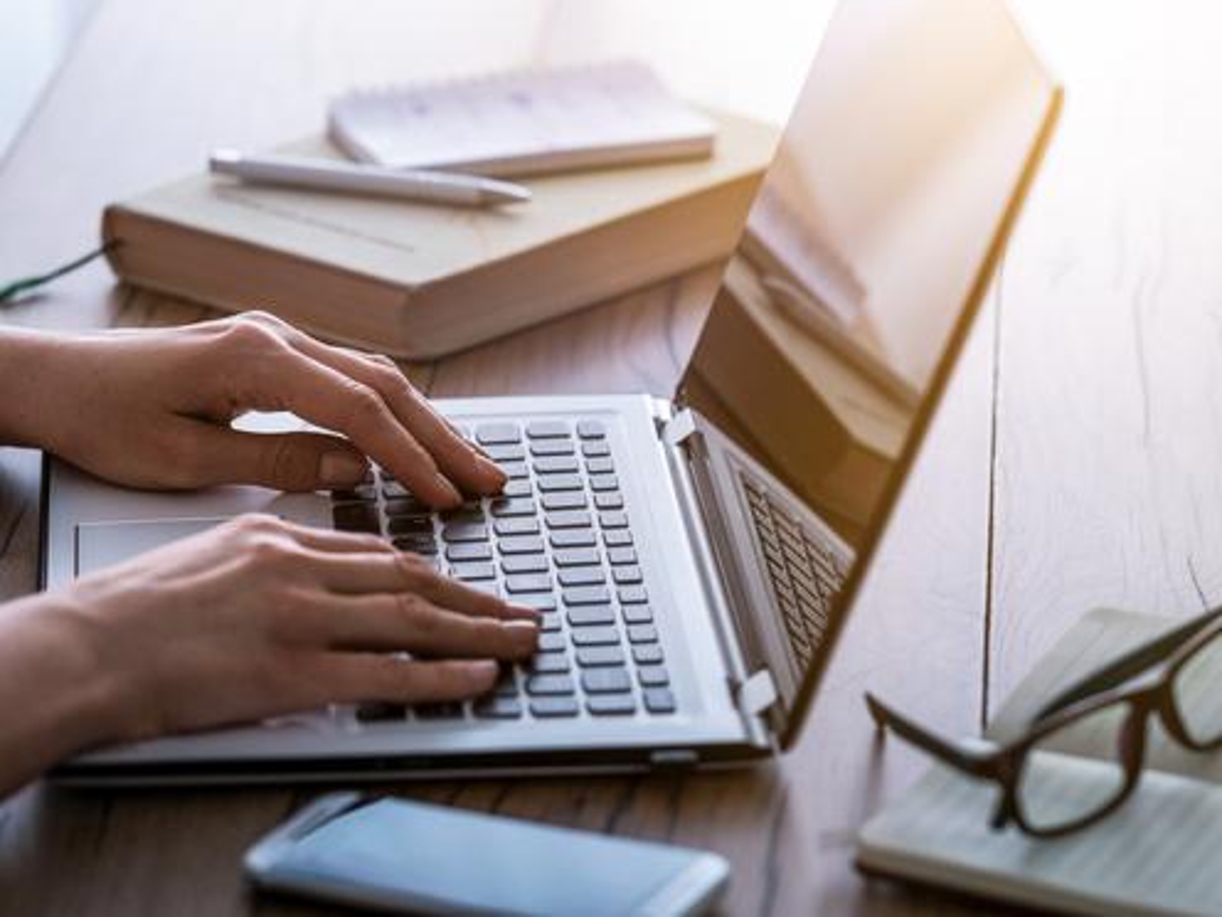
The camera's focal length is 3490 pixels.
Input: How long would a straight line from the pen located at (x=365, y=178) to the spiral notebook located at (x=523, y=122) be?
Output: 0.09 meters
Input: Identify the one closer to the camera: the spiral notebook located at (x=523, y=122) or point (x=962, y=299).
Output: point (x=962, y=299)
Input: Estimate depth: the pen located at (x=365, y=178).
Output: 1.35 meters
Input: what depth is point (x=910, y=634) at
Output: 1.12 meters
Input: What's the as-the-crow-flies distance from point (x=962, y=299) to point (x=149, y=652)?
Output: 0.25 meters
